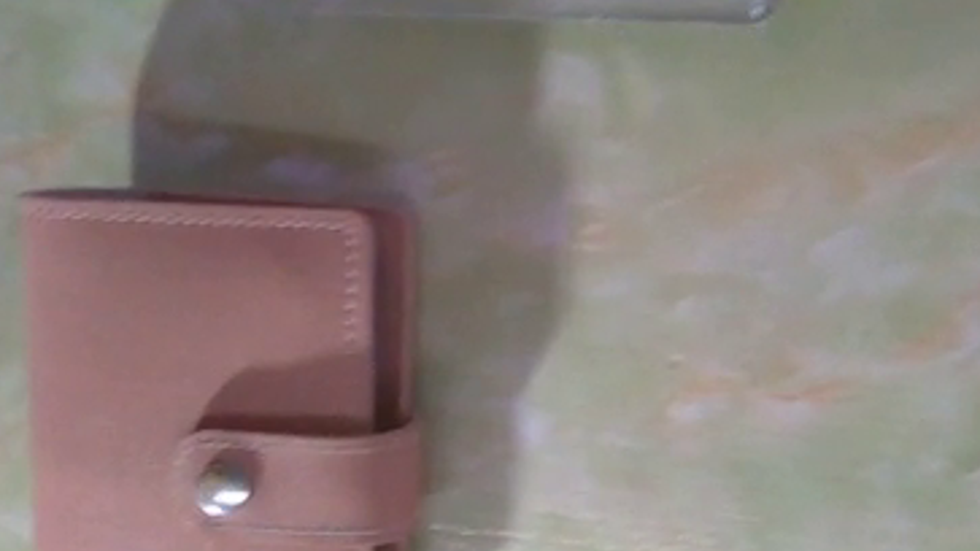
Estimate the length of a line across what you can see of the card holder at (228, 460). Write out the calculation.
Actual size ≈ 7.8 cm
Edges: (33, 444), (419, 444)
Apparent size = 419 - 33 = 386 px
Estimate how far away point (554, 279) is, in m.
0.206
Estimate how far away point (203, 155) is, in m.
0.216
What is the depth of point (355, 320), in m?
0.195
